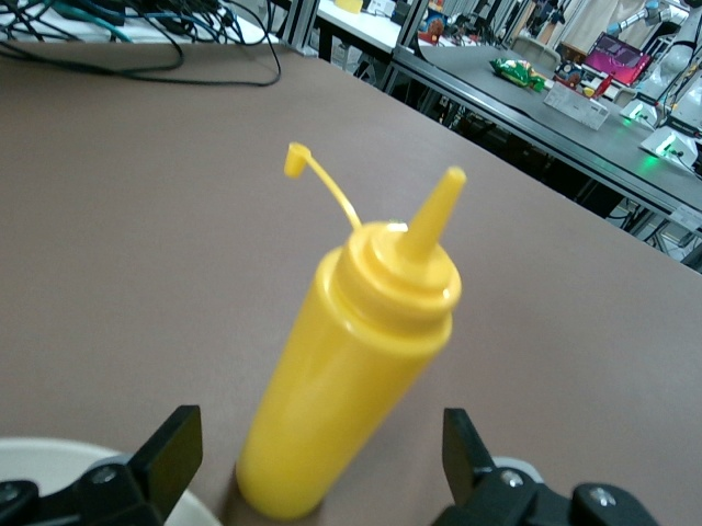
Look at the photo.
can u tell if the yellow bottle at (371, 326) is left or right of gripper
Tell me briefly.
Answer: Right, as far as I can tell.
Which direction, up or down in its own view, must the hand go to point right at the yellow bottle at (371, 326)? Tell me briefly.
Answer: Up, in its own frame.
